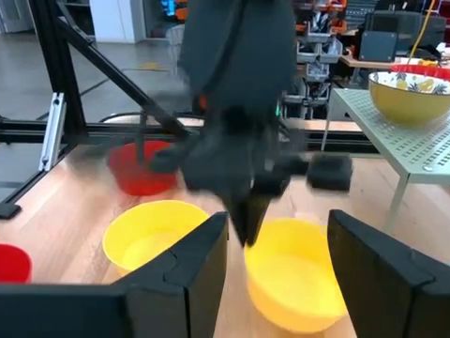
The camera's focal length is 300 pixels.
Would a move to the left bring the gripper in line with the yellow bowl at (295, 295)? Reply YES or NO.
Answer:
NO
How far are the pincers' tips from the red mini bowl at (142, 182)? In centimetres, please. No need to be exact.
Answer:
40 centimetres
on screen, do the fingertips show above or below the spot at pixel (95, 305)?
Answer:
above
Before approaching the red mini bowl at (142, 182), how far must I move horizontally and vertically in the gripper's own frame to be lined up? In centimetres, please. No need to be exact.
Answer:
left 17 centimetres, then down 13 centimetres
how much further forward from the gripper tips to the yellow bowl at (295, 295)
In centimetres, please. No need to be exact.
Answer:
16 centimetres
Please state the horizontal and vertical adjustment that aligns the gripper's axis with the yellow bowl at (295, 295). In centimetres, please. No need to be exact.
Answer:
right 4 centimetres, then down 19 centimetres
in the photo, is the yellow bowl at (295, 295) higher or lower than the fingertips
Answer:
lower
